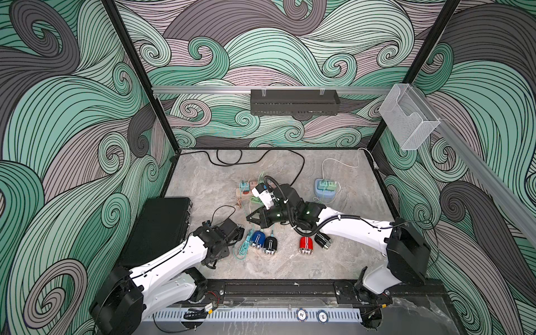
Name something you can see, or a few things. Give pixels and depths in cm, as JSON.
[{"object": "black power strip cable", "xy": [230, 157], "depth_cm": 120.3}, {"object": "white power strip cable", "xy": [376, 166], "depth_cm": 118.9}, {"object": "perforated white cable duct", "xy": [284, 314], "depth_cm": 71.3}, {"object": "black electric shaver", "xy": [270, 245], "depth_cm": 83.5}]
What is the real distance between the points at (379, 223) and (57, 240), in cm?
84.3
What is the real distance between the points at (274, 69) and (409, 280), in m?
0.87
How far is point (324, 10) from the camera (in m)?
0.75
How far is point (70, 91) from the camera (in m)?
0.59
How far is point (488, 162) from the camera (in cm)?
61.8
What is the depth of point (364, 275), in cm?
65.4
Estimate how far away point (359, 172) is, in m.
1.13
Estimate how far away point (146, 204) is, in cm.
92.6
